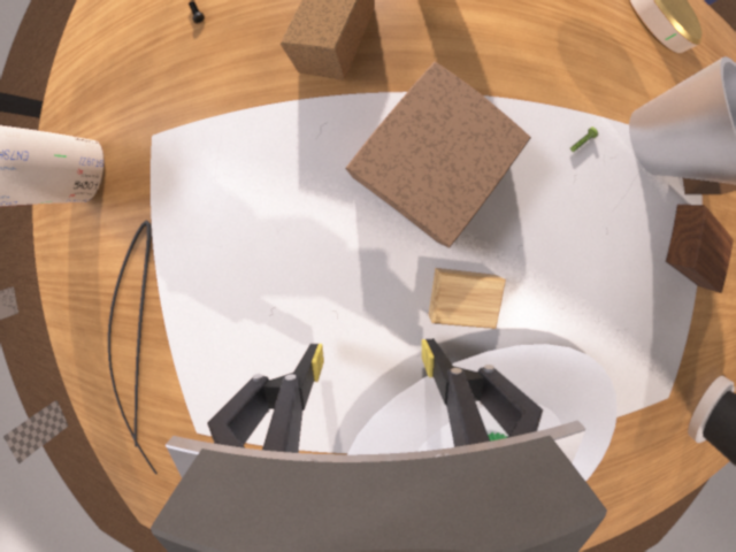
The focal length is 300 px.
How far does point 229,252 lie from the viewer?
17.0cm

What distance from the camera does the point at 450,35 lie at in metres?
0.137

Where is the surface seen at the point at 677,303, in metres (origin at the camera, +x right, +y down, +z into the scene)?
(0.265, 0.023, 0.156)

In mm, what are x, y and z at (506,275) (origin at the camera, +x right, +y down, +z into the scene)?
(81, 0, 163)

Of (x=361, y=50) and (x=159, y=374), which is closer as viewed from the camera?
(x=361, y=50)

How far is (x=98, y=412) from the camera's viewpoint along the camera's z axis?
0.707 ft

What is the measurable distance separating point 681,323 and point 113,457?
2.086 feet

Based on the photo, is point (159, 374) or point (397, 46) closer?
point (397, 46)

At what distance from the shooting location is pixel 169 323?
0.598 ft

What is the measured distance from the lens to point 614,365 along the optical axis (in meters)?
0.169

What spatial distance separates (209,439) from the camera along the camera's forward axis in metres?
0.202

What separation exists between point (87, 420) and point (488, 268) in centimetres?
45.8

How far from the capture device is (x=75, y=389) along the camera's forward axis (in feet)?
0.702

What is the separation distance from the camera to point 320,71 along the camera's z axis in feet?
0.461

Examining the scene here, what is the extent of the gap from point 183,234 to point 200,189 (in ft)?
0.105

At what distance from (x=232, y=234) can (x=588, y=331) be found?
0.243 m

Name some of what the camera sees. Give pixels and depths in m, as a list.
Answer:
- box (438, 154): 0.122 m
- bolt (585, 138): 0.138 m
- block (466, 298): 0.149 m

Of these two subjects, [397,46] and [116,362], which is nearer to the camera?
[397,46]
